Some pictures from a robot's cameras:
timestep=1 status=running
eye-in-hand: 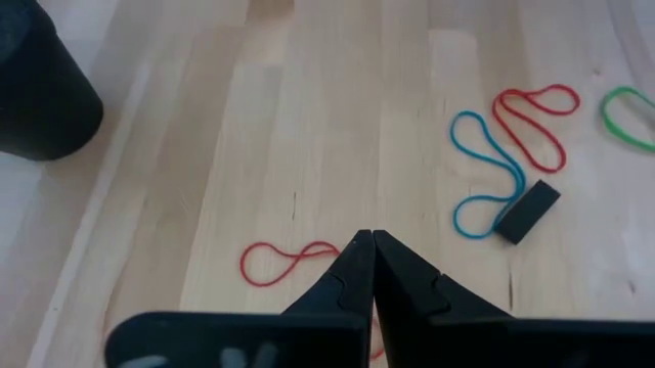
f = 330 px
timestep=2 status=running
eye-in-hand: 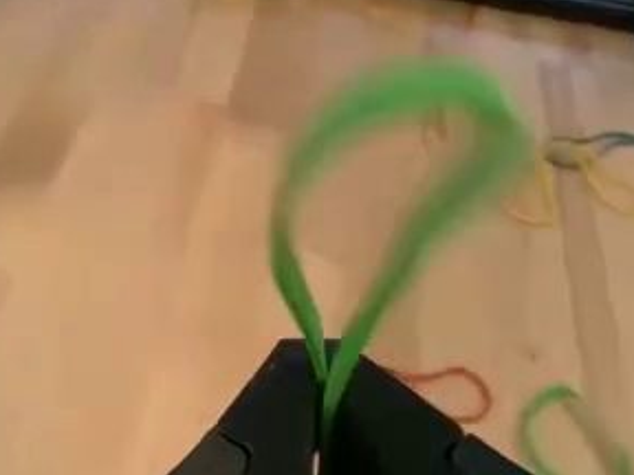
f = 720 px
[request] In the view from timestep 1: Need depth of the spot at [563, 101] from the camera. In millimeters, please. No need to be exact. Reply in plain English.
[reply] Roughly 301 mm.
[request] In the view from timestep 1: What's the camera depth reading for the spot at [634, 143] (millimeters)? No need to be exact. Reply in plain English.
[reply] The depth is 283 mm.
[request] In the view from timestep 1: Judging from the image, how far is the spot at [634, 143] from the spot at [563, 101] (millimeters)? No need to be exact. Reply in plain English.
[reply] They're about 66 mm apart.
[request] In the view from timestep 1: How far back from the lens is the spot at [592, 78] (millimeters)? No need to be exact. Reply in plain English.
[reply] Maybe 311 mm.
